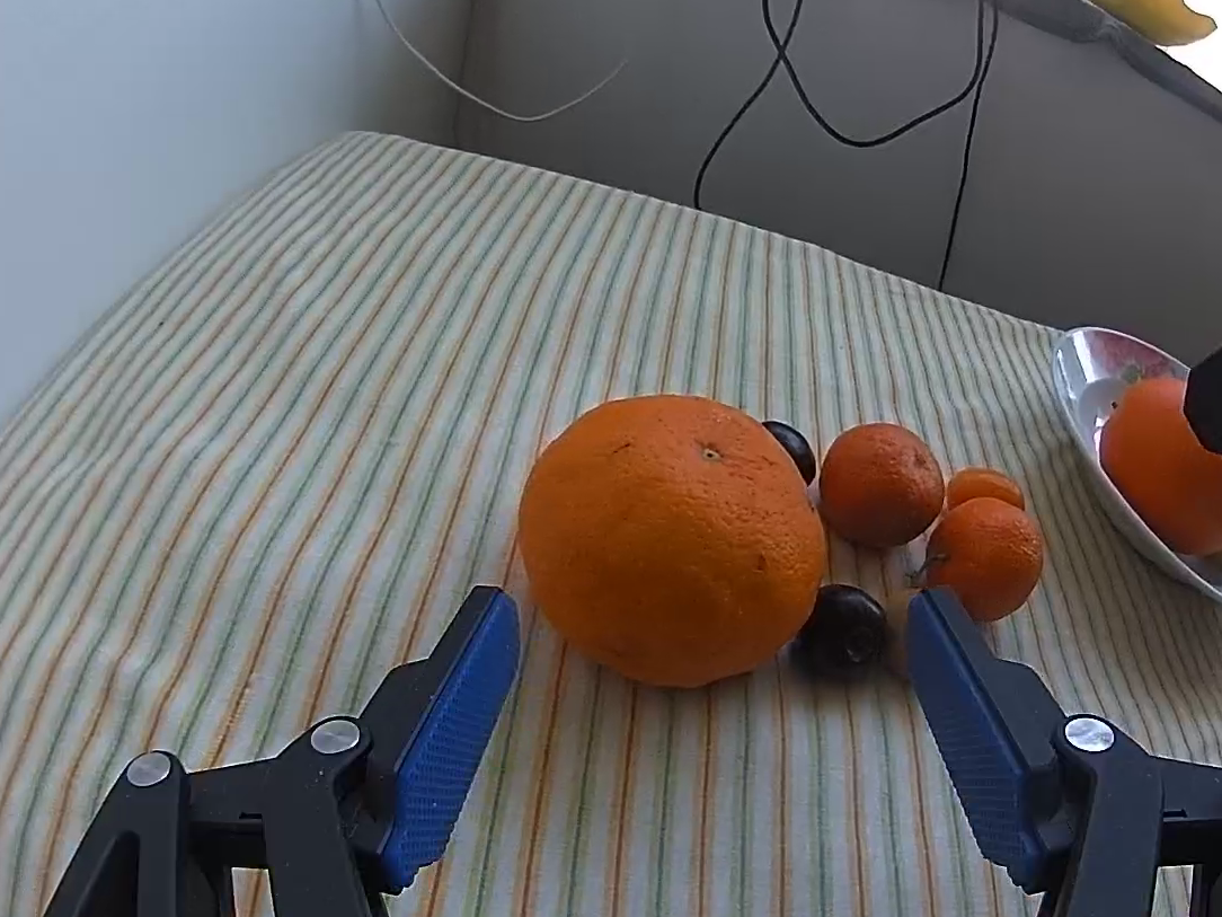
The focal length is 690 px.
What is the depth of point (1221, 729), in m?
0.18
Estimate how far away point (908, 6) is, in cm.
42.5
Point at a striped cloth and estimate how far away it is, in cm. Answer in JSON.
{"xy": [247, 503], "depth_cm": 15.9}
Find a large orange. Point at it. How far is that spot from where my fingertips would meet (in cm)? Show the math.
Where the fingertips would meet: at (711, 596), depth ~ 13.1 cm
Large orange: at (672, 544), depth ~ 13.6 cm
Ahead = object depth - fingertip depth = 13.6 - 13.1 = 0.5 cm
Right of the fingertips ~ -0.8 cm
Down from the fingertips ~ -0.9 cm
Total distance = sqrt(ahead**2 + right**2 + down**2) = sqrt(0.5**2 + (-0.8)**2 + (-0.9)**2) = 1.3 cm
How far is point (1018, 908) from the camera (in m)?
0.13
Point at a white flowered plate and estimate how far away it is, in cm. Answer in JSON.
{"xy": [1092, 361], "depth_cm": 30.6}
